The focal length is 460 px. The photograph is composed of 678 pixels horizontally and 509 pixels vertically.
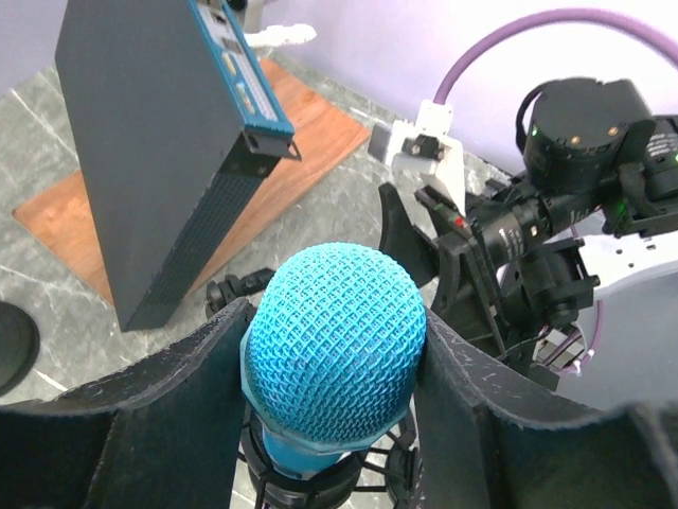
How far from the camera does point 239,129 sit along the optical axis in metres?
0.31

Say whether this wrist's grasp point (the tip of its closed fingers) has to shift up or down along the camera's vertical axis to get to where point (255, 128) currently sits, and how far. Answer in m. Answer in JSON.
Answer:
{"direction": "up", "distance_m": 0.102}

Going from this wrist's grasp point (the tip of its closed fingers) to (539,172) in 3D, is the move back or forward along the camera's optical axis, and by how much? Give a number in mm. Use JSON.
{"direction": "forward", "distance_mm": 154}

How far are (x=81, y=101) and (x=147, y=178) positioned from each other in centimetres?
23.7

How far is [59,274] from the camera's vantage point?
52.8 centimetres

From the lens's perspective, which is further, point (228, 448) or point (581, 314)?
point (581, 314)

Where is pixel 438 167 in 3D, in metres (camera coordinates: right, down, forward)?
(0.067, -0.059, 0.308)

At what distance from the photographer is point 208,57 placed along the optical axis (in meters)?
0.34

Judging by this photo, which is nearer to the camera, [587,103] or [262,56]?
[587,103]

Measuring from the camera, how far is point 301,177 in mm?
650

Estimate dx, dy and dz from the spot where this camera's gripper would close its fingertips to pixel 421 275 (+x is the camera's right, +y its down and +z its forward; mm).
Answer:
(75, 0, 259)

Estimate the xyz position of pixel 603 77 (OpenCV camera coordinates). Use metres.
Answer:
(0.359, -0.239, 0.605)

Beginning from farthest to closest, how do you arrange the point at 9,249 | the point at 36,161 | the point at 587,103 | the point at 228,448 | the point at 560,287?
1. the point at 36,161
2. the point at 9,249
3. the point at 560,287
4. the point at 587,103
5. the point at 228,448

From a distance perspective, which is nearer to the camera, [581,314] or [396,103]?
[581,314]

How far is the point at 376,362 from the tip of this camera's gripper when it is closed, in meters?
0.04

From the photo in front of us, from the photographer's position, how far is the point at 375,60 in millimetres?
756

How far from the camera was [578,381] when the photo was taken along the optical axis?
58.6cm

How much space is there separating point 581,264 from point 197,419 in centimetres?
48.2

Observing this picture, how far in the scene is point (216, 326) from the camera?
0.12 metres

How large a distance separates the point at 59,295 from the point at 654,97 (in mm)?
779

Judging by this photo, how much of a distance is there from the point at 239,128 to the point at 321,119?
42.9 centimetres

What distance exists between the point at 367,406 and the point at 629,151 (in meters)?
0.28

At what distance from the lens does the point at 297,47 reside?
2.655 ft

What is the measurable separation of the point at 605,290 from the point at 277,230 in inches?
15.60

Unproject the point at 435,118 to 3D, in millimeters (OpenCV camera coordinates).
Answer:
(61, -85, 283)

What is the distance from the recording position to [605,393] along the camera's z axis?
584 mm

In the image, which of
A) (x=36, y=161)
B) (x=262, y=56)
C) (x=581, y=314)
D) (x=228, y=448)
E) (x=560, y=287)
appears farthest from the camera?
(x=262, y=56)
